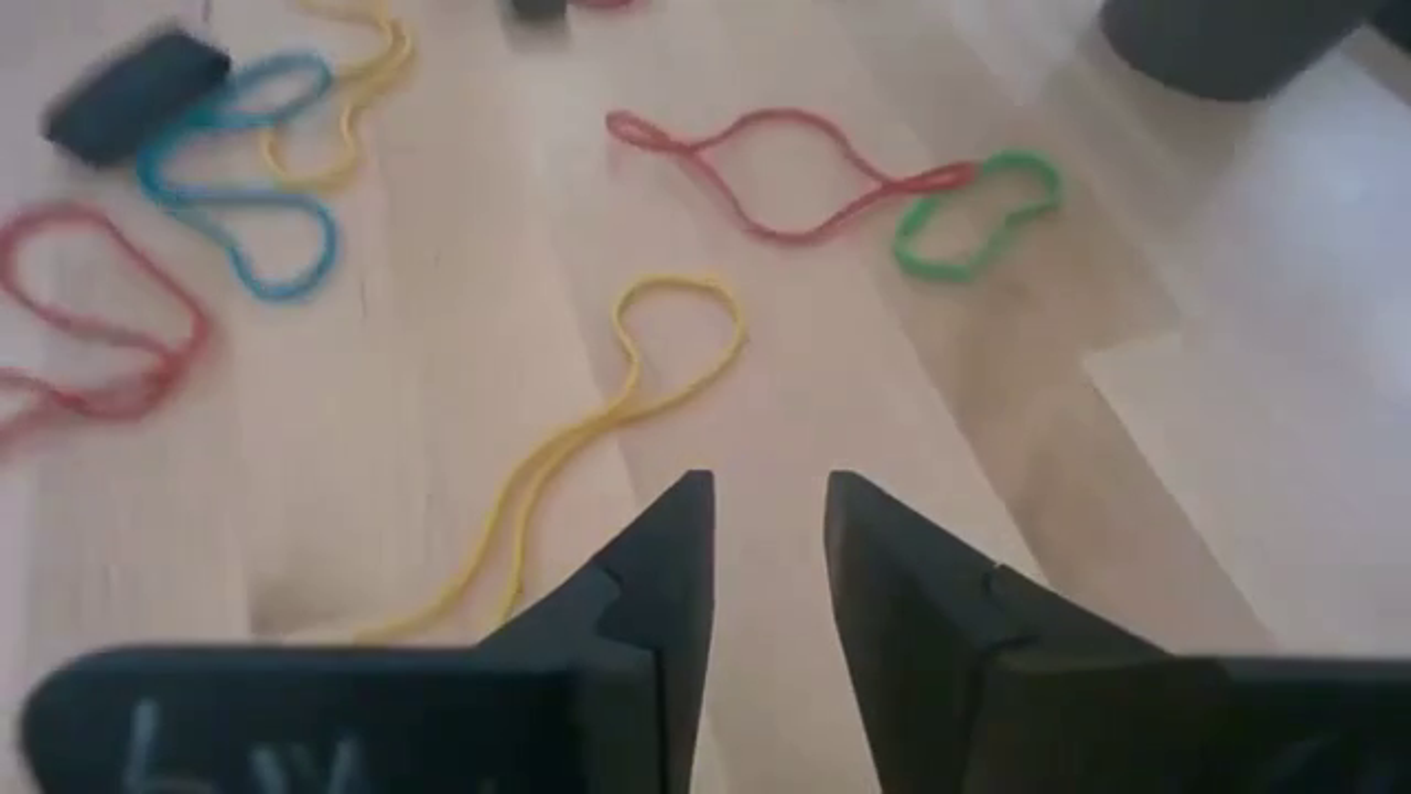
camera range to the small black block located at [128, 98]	22.7 centimetres.
